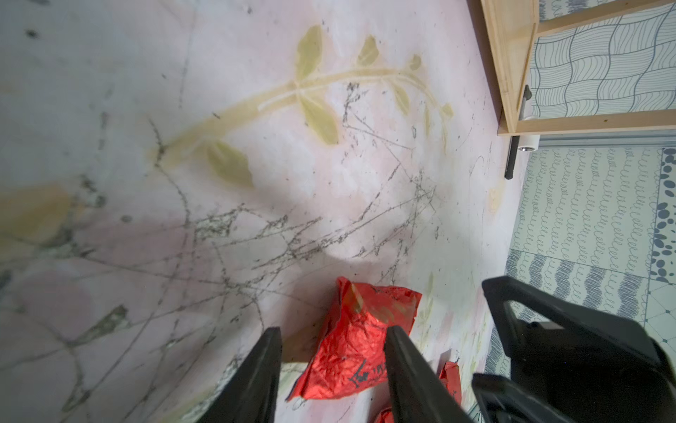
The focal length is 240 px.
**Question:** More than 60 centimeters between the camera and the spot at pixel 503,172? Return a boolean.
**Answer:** False

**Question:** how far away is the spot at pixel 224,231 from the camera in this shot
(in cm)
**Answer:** Its depth is about 8.9 centimeters.

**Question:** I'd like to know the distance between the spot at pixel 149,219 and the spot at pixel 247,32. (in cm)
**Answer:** Close to 6.8 centimeters.

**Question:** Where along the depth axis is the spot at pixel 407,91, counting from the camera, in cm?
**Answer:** The depth is 16.9 centimeters.

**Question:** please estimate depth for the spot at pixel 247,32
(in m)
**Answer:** Around 0.085 meters.

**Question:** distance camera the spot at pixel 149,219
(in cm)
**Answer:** The depth is 7.2 centimeters.

